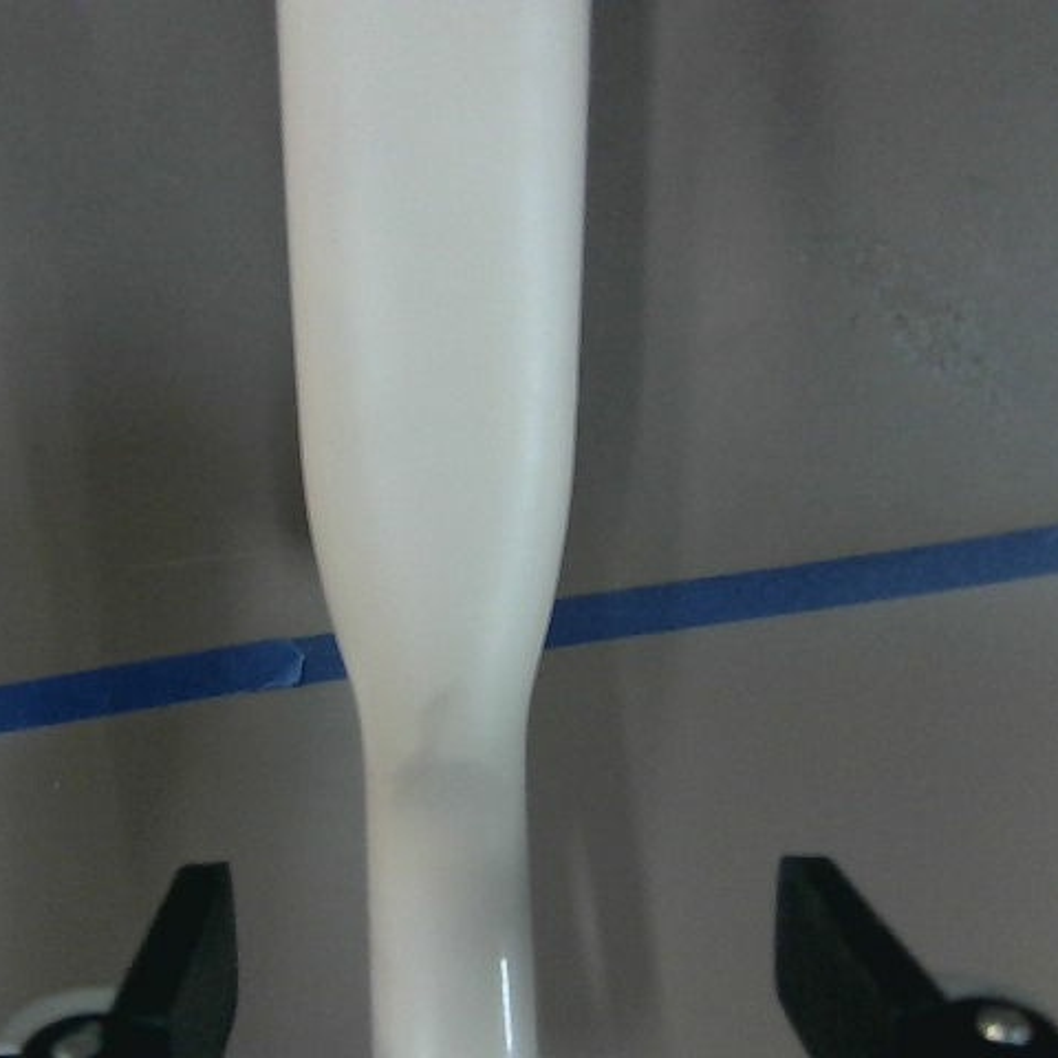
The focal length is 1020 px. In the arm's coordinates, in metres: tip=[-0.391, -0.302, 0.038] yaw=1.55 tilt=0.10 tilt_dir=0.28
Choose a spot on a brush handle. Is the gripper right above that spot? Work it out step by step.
Brush handle: at (430, 111)
Going straight down, the gripper lands at: (499, 899)
Offset right in the image ≈ -0.009 m
Offset up in the image ≈ 0.114 m
Image right, in the arm's axes = (cos(yaw), sin(yaw)) = (cos(1.55), sin(1.55)) = (0.021, 1.000)
Image up, in the arm's axes = (-sin(yaw), cos(yaw)) = (-1.000, 0.021)
Move = offset right × image right + offset up × image up = -0.009 × (0.021, 1.000) + 0.114 × (-1.000, 0.021) = (-0.114, -0.007) m
Goal = tip + move = (-0.391, -0.302) + (-0.114, -0.007) = (-0.505, -0.309) m
Distance to move = √((-0.114)² + (-0.007)²) = 0.114 m
Lined up (within 0.02 m)? 0.114 ≥ 0.02, so no
